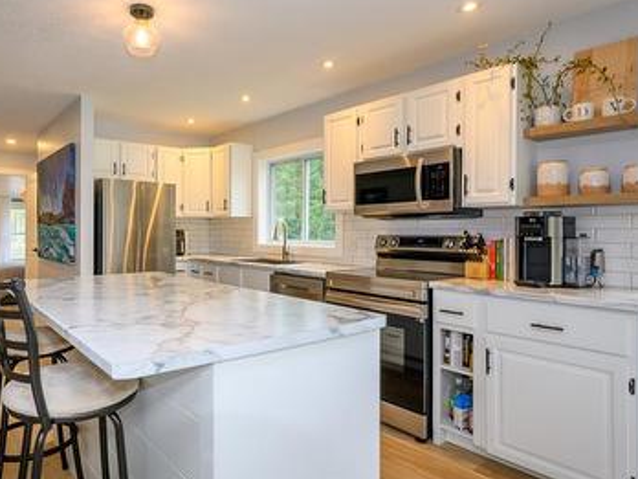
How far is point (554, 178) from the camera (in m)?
2.58
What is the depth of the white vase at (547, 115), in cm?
258.6
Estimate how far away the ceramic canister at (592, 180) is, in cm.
243.4
